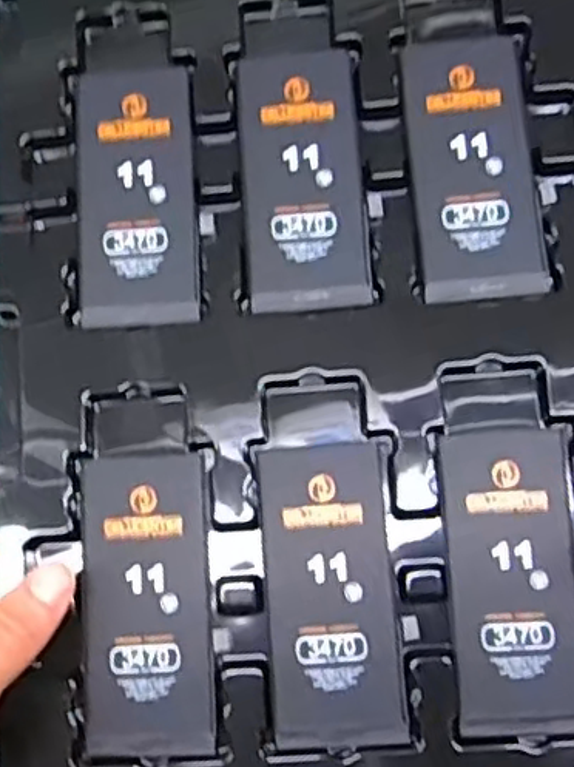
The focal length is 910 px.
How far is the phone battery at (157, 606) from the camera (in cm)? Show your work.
Edge pixels: (141, 456), (151, 760)
Physical span ≈ 10.3 cm
Span in the image = √((151 - 141)² + (760 - 456)²) = 304 px
Depth = focal length × physical span / span in the image = 910 × 10.3 / 304 = 30.8 cm
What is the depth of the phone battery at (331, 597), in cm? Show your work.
Edge pixels: (322, 446), (343, 751)
Physical span ≈ 10.3 cm
Span in the image = √((343 - 322)² + (751 - 446)²) = 306 px
Depth = focal length × physical span / span in the image = 910 × 10.3 / 306 = 30.6 cm
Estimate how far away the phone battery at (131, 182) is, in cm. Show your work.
Edge pixels: (133, 69), (139, 327)
Physical span ≈ 9.5 cm
Span in the image = √((139 - 133)² + (327 - 69)²) = 258 px
Depth = focal length × physical span / span in the image = 910 × 9.5 / 258 = 33.5 cm
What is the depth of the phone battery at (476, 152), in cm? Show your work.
Edge pixels: (460, 39), (488, 301)
Physical span ≈ 9.6 cm
Span in the image = √((488 - 460)² + (301 - 39)²) = 263 px
Depth = focal length × physical span / span in the image = 910 × 9.6 / 263 = 33.2 cm
